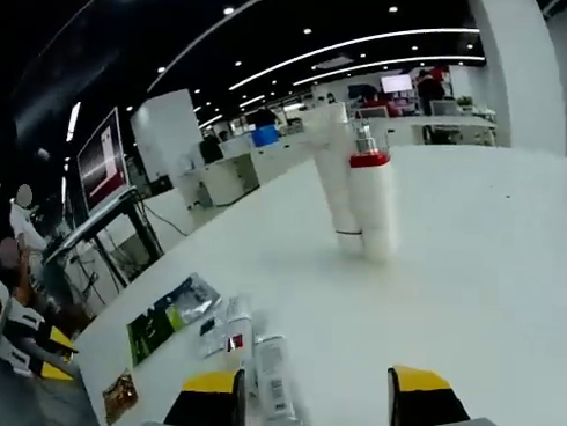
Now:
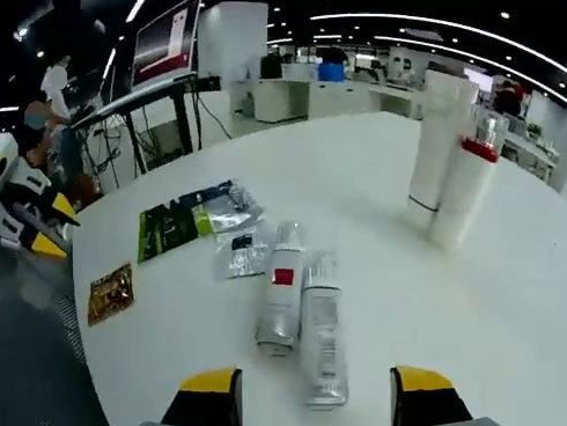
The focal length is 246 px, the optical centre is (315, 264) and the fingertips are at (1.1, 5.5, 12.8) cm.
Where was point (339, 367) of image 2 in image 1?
[290, 398]
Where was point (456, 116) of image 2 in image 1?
[338, 140]
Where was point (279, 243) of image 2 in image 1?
[231, 316]
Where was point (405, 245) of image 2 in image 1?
[348, 274]
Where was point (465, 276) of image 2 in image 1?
[412, 275]
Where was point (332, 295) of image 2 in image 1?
[276, 343]
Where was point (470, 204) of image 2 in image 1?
[383, 212]
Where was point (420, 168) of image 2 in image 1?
[331, 202]
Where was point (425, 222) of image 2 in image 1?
[359, 246]
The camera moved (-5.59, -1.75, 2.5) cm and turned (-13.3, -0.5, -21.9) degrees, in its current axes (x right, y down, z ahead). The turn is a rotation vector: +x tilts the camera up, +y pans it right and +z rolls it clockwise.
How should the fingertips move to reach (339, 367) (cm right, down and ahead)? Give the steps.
In image 1: (290, 398)
Lens distortion: too large to triangulate
Depth ≈ 13.6 cm
Right of the camera ≈ 1.4 cm
Down from the camera ≈ 6.1 cm
From the fingertips = (right, down, depth) - fingertips = (1.4, 6.1, 13.6) - (1.1, 5.5, 12.8) = (0.3, 0.6, 0.8) cm
Would closing now pinch that exact spot? maybe
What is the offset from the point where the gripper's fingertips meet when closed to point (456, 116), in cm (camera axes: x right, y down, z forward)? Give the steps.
In image 1: (338, 140)
Lens distortion: too large to triangulate
Depth ≈ 17.7 cm
Right of the camera ≈ 13.7 cm
Down from the camera ≈ -14.4 cm
From the fingertips = (right, down, depth) - fingertips = (13.7, -14.4, 17.7) - (1.1, 5.5, 12.8) = (12.6, -19.9, 4.9) cm
Would closing now pinch that exact spot? no
